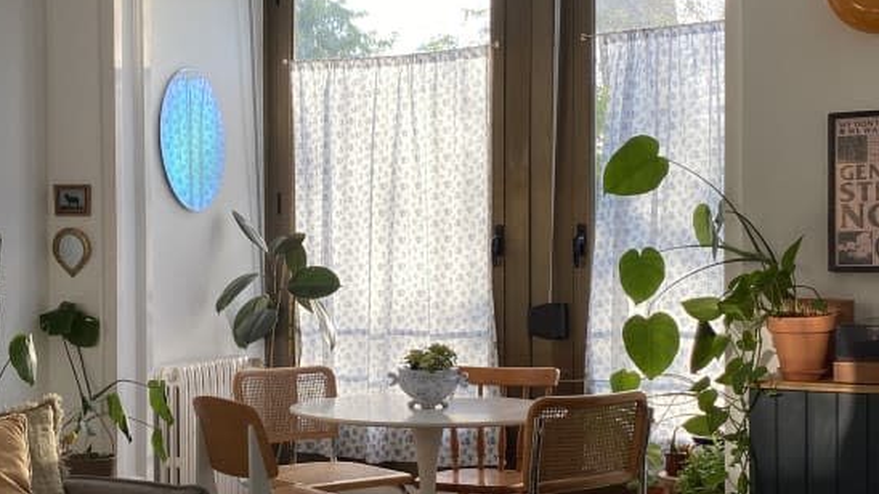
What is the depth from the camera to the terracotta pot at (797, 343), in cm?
341.0
